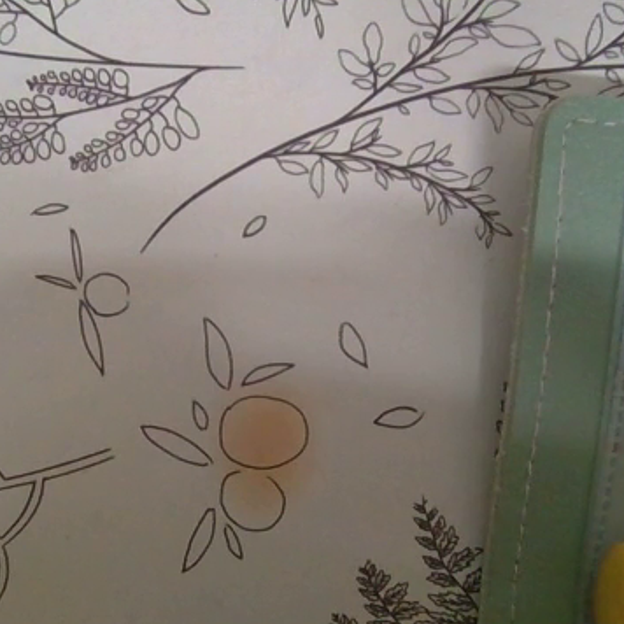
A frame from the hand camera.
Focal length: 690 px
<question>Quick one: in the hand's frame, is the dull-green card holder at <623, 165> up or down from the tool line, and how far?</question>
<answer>Up 2.1 in.</answer>
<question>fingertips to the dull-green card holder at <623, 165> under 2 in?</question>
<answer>Nope.</answer>
